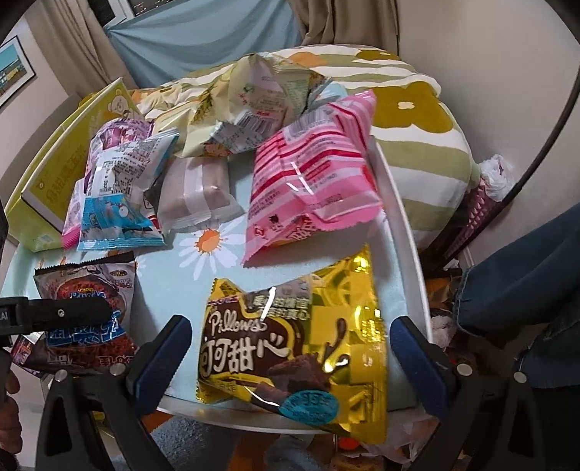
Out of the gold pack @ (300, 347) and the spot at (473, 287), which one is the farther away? The spot at (473, 287) is farther.
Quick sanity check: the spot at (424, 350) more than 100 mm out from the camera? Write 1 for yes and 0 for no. 0
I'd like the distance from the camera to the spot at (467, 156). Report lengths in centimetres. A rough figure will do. Looks like 42 cm.
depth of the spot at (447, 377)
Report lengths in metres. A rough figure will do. The depth is 0.05 m.
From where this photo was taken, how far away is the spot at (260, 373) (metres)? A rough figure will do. The spot at (260, 373) sits about 0.09 m away.
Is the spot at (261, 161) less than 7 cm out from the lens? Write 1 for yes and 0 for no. 0
